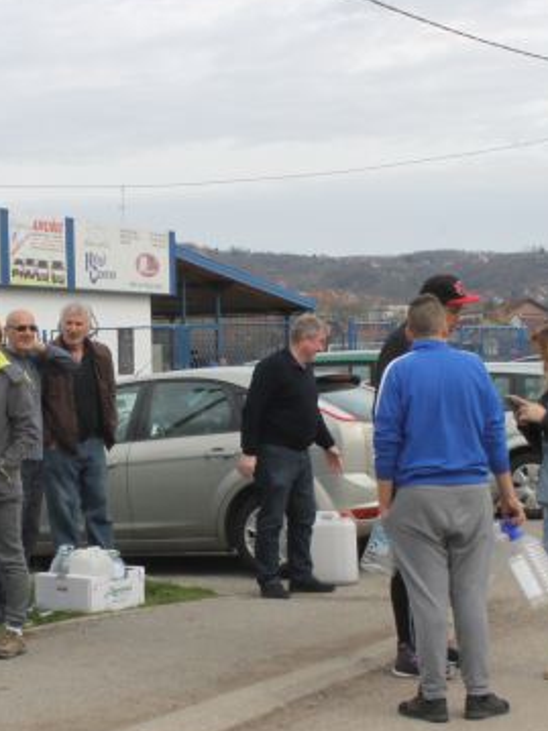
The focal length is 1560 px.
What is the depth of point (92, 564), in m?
10.414
